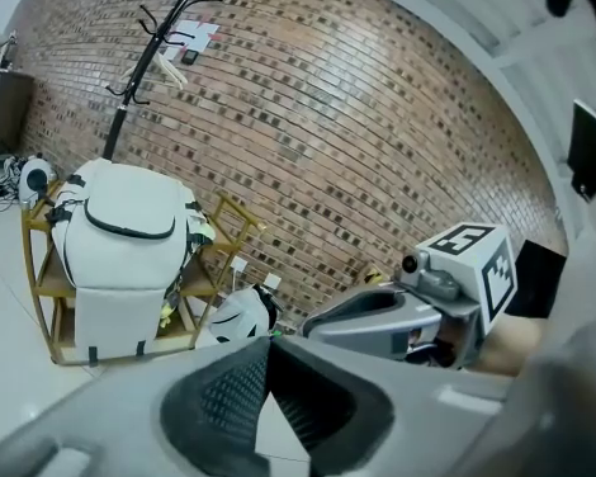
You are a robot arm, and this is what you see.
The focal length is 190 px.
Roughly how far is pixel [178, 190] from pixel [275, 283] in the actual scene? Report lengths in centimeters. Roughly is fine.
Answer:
Best guess: 84 centimeters.
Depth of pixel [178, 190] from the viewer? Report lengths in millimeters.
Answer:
I'd say 543 millimeters.
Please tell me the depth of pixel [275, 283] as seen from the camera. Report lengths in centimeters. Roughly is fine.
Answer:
It's about 121 centimeters away.
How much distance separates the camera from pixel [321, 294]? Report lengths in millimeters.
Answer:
Approximately 1252 millimeters.
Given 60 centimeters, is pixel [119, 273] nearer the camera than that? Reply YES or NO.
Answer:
YES
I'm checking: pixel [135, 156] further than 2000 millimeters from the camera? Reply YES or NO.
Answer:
NO
